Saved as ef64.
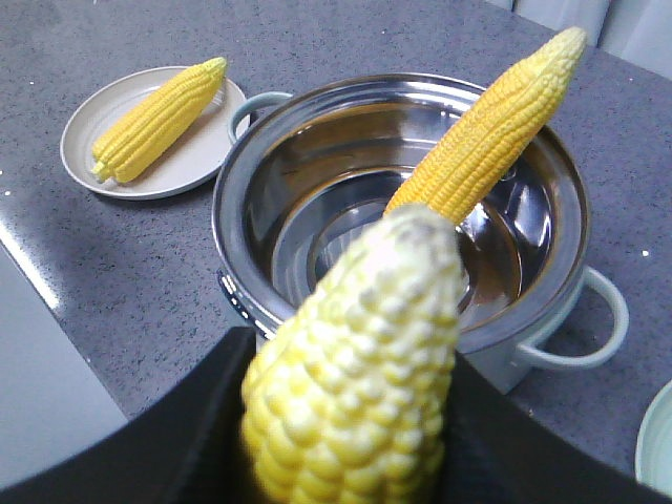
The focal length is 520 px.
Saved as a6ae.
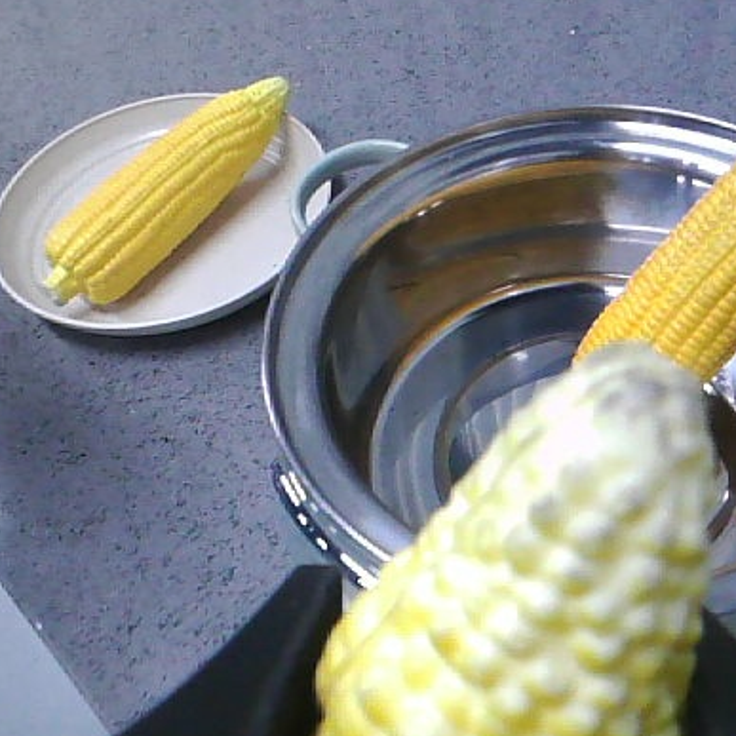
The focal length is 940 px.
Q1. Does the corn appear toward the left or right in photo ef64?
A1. left

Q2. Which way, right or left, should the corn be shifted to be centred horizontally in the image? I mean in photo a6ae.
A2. right

